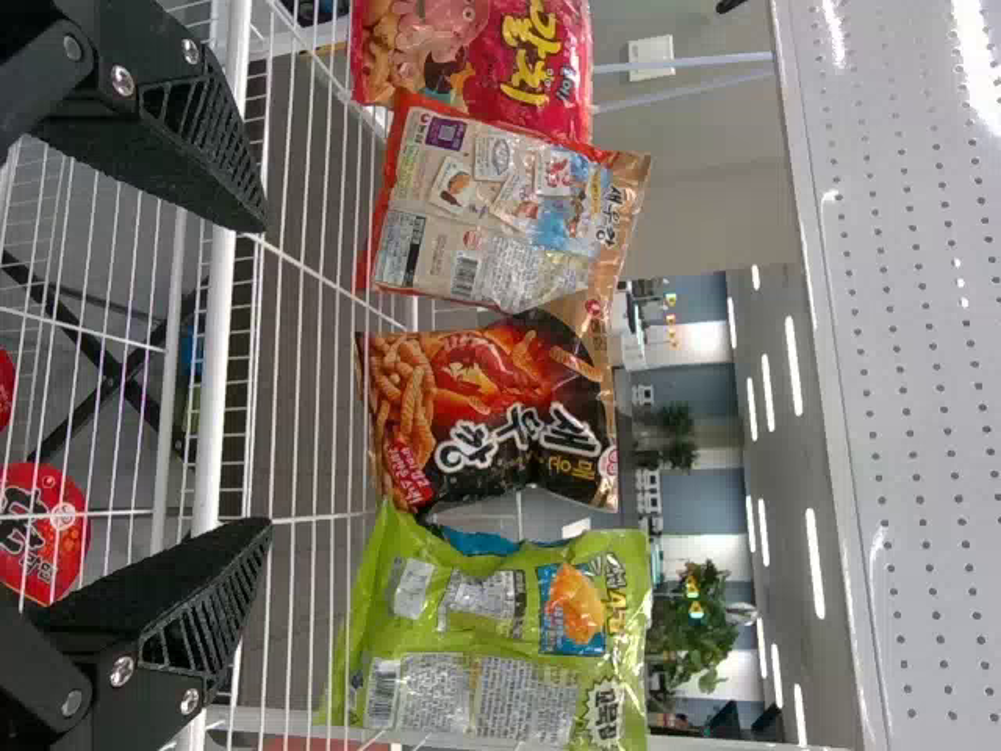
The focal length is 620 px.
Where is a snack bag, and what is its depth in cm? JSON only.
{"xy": [485, 637], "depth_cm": 44.9}
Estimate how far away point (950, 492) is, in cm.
43.5
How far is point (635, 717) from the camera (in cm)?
45.7
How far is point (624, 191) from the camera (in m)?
0.508
